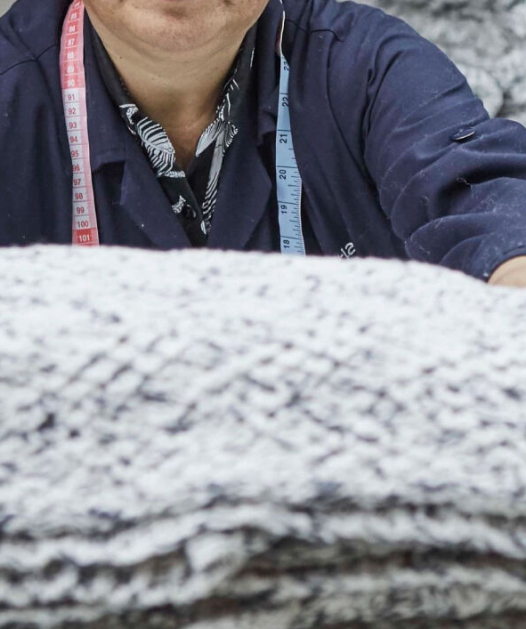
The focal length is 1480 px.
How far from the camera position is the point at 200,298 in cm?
42

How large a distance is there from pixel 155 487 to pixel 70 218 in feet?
2.16

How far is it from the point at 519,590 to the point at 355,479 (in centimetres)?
6

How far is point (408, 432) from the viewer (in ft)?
1.27

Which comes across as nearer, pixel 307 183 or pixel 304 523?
pixel 304 523

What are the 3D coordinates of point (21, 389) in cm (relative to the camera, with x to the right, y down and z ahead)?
(-6, 2, 40)

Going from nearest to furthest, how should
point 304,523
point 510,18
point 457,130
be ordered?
point 304,523, point 457,130, point 510,18

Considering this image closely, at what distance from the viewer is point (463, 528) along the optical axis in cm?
39

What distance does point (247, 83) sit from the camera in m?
1.06

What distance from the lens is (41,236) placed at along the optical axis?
1038mm

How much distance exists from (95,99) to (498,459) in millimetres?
679

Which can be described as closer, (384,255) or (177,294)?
(177,294)

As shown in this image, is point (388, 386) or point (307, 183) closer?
point (388, 386)

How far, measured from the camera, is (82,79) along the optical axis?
1.02m

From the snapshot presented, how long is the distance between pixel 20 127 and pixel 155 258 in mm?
601

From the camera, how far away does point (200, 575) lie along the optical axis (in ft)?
1.27

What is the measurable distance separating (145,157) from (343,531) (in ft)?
2.16

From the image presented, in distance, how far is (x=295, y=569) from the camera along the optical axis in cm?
40

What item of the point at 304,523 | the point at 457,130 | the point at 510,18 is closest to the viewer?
the point at 304,523

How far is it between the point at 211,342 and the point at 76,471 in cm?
5

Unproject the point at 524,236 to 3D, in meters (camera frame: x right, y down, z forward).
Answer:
(0.13, -0.04, 0.75)

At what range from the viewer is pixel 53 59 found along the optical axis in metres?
1.04

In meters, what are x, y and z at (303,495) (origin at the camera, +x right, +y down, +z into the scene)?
(0.01, 0.05, 0.38)
